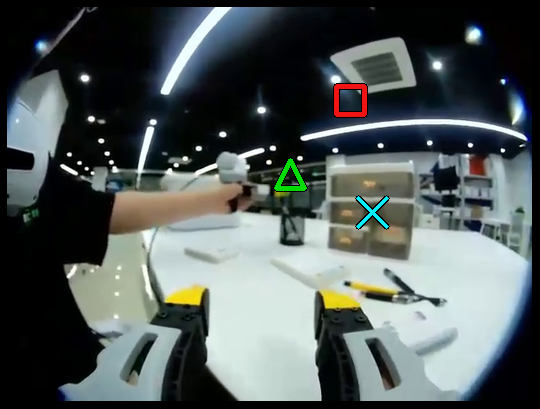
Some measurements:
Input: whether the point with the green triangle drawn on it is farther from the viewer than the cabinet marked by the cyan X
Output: Yes
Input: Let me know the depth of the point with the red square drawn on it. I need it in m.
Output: 2.46 metres
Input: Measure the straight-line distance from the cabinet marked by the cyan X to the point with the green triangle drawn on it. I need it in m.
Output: 5.50 metres
